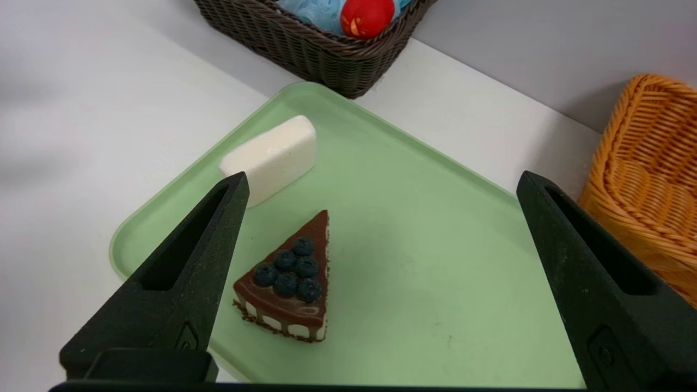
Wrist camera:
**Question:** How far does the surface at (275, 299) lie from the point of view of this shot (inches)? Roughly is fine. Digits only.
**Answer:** 9

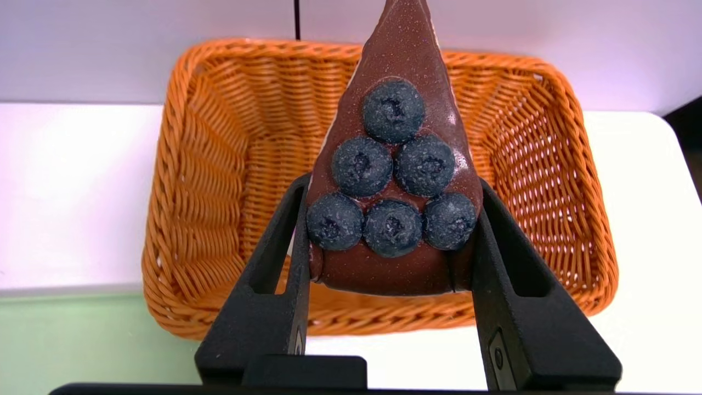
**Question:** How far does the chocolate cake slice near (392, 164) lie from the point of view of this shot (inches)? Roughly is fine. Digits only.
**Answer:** 3

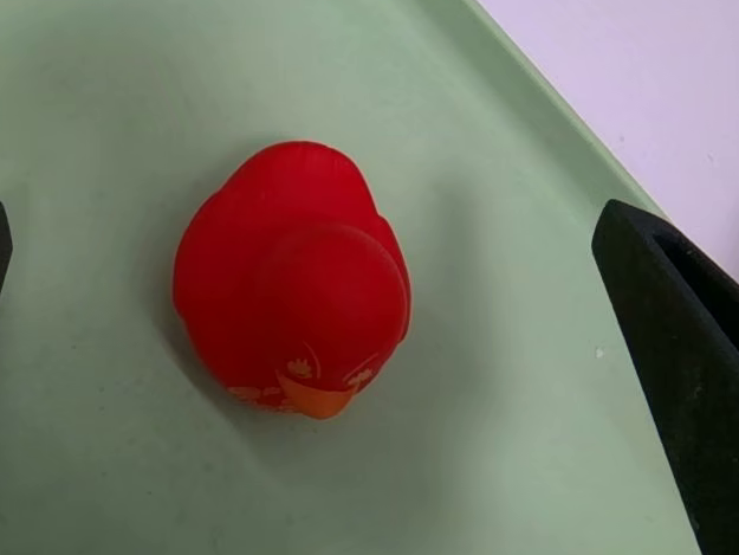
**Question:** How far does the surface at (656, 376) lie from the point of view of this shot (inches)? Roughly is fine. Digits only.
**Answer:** 4

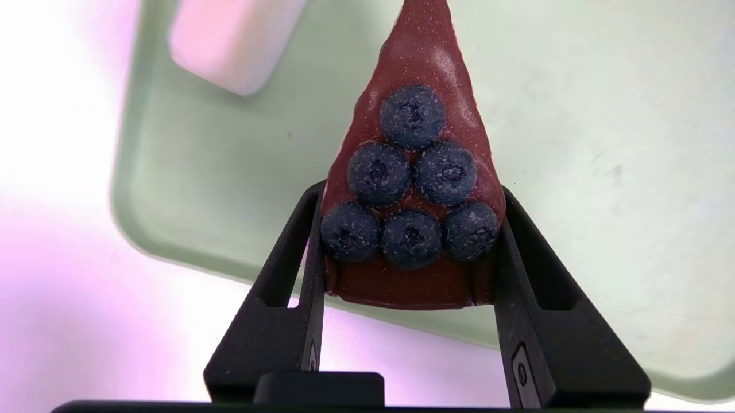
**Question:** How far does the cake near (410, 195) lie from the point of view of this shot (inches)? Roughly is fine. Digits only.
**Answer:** 4

